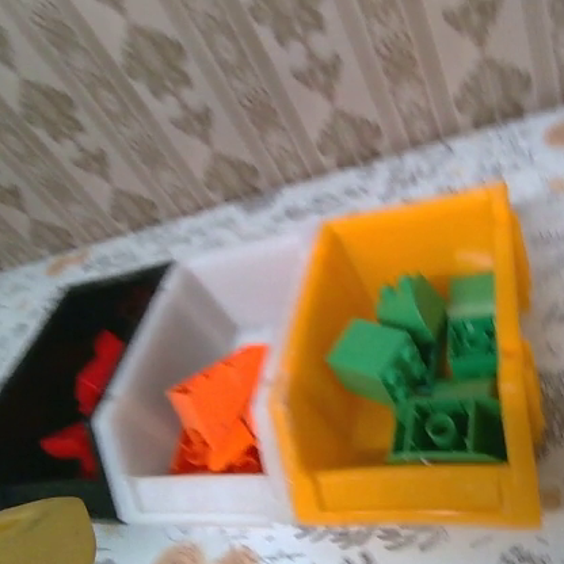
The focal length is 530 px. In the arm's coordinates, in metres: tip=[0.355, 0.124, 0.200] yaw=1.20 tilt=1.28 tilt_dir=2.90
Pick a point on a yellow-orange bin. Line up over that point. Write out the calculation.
Yellow-orange bin: at (412, 496)
Going straight down, the gripper lands: below the image
Error right in the image: about -0.028 m
Error up in the image: about 0.077 m
Image right, in the arm's axes = (cos(yaw), sin(yaw)) = (cos(1.20), sin(1.20)) = (0.362, 0.932)
Image up, in the arm's axes = (-sin(yaw), cos(yaw)) = (-0.932, 0.362)
Move = error right * image right + error up * image up = -0.028 * (0.362, 0.932) + 0.077 * (-0.932, 0.362) = (-0.082, 0.002) m
Target = tip + move = (0.355, 0.124) + (-0.082, 0.002) = (0.273, 0.126) m
Distance to move = sqrt((-0.082)^2 + 0.002^2) = 0.082 m
Lined up before the move (within 0.02 m)? 0.082 >= 0.02, so no
